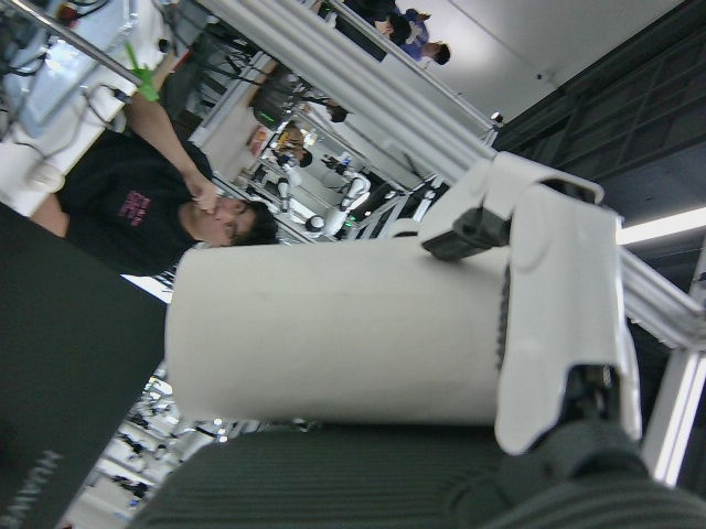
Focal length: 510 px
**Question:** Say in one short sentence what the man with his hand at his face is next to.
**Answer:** The man is next to a white table with cables on it.

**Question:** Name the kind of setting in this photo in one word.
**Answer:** Workshop

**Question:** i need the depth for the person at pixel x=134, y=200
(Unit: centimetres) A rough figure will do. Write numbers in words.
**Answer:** one hundred forty-three centimetres

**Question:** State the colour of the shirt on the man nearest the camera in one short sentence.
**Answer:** His shirt is black with pink lettering.

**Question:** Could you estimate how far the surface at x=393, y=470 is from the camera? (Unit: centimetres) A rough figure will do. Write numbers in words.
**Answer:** eleven centimetres

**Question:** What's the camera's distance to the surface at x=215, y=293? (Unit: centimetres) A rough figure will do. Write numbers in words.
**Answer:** fifteen centimetres

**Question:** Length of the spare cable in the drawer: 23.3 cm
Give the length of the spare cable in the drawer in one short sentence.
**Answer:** The spare cable in the drawer is 23.3 cm long.

